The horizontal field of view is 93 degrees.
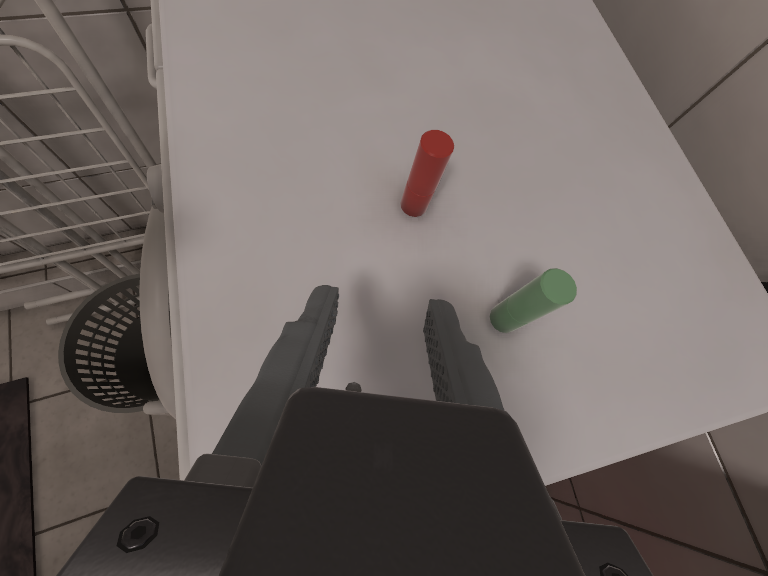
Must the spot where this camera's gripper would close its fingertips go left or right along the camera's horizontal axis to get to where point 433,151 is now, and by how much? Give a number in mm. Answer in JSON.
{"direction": "right", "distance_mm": 30}

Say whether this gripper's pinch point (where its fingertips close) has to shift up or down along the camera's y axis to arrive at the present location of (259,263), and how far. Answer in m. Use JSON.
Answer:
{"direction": "up", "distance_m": 0.026}

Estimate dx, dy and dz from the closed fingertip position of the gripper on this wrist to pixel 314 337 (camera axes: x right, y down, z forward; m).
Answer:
(-0.022, 0.007, -0.047)

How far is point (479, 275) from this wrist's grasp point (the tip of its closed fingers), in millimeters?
123

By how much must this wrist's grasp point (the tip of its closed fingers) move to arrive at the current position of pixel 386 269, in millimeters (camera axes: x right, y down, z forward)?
(3, -23, 90)

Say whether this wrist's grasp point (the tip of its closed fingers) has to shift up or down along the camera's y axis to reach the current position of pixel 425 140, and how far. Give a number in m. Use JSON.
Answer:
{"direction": "up", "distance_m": 0.097}

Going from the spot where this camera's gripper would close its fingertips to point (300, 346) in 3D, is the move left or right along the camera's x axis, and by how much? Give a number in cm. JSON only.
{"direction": "left", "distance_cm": 2.5}

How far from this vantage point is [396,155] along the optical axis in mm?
294

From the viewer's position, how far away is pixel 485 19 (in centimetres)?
36.7

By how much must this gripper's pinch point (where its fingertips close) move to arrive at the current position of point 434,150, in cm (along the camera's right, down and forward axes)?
(3.1, -9.1, 4.5)

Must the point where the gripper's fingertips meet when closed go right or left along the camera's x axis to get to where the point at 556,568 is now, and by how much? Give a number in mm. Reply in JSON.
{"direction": "right", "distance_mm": 16}

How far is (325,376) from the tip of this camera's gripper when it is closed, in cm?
8.3

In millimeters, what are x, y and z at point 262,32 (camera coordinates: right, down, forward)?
(-107, -225, 320)

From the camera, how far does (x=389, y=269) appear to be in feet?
0.848

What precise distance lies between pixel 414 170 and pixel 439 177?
0.66 inches

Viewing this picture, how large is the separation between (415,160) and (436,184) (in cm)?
2.3

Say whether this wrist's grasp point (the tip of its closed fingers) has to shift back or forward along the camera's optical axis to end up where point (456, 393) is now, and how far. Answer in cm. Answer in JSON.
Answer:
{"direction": "back", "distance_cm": 6.4}

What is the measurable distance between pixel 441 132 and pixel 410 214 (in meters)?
0.068

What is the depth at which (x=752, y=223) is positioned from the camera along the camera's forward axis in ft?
1.210

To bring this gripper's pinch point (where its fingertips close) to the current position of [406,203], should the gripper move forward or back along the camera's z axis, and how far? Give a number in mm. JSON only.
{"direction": "forward", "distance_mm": 97}
